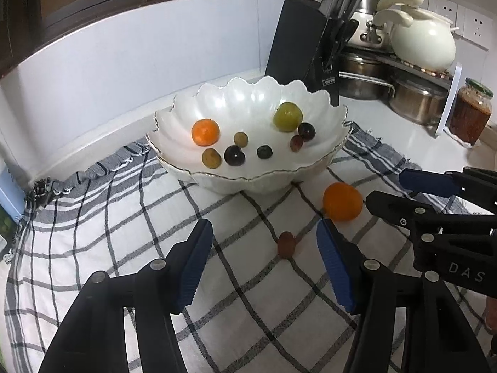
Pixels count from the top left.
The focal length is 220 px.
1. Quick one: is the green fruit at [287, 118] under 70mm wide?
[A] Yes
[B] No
A
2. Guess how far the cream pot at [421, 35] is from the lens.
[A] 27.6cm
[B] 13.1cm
A
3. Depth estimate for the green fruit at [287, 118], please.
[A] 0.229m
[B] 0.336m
B
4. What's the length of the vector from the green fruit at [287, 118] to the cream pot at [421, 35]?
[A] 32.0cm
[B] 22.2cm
A
